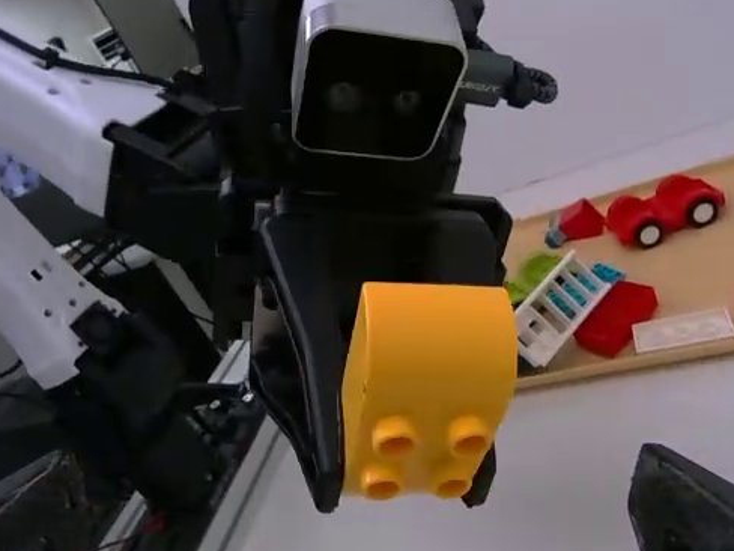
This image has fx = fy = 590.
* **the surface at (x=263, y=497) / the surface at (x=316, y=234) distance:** 40.1 centimetres
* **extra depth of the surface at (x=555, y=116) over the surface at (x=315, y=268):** 57.0 centimetres
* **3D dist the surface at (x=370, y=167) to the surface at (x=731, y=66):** 64.4 centimetres
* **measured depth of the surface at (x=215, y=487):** 48.1 centimetres
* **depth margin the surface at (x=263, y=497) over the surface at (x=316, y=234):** 33.7 centimetres
